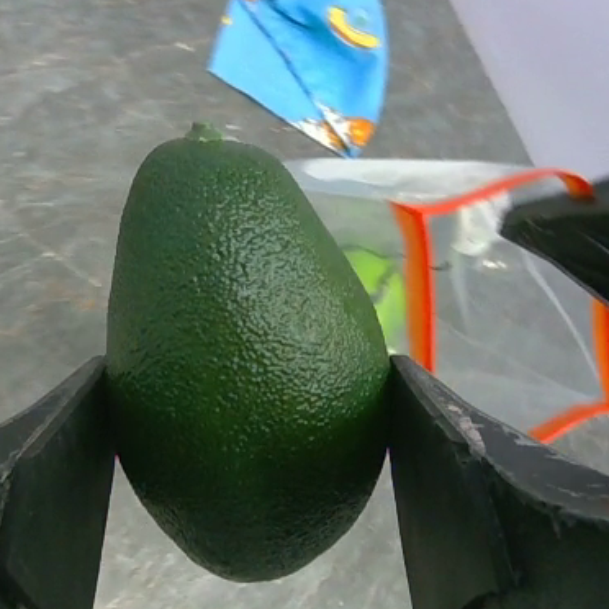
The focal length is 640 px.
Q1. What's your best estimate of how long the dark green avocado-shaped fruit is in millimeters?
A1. Around 87 millimetres

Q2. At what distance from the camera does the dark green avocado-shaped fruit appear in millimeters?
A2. Around 112 millimetres

